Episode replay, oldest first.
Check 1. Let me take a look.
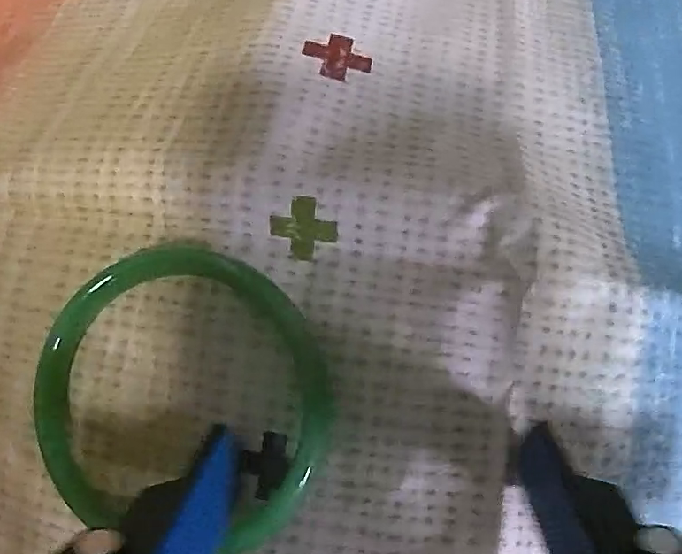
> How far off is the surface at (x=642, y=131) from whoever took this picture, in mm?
148
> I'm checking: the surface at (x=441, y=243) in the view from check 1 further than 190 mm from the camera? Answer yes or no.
No.
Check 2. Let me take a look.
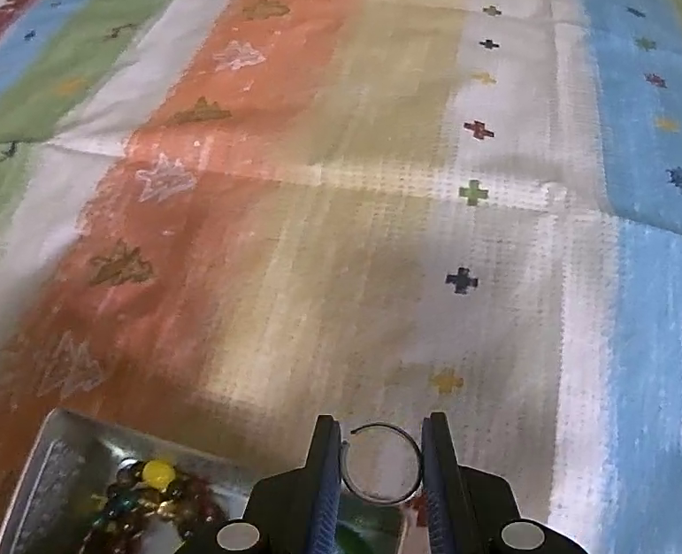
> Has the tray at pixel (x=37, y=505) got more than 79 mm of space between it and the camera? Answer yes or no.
Yes.
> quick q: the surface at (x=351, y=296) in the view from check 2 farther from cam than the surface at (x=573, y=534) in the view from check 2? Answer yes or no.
Yes.
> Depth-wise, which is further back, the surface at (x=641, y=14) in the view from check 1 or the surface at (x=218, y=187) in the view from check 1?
surface at (x=641, y=14) in the view from check 1
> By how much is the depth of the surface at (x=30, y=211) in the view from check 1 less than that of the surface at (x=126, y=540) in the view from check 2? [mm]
74
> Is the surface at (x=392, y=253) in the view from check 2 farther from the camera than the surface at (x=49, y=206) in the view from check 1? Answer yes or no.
Yes.
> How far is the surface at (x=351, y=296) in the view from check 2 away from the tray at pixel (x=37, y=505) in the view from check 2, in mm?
180
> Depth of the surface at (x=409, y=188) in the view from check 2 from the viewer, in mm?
311
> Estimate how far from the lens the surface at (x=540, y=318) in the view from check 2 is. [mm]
259
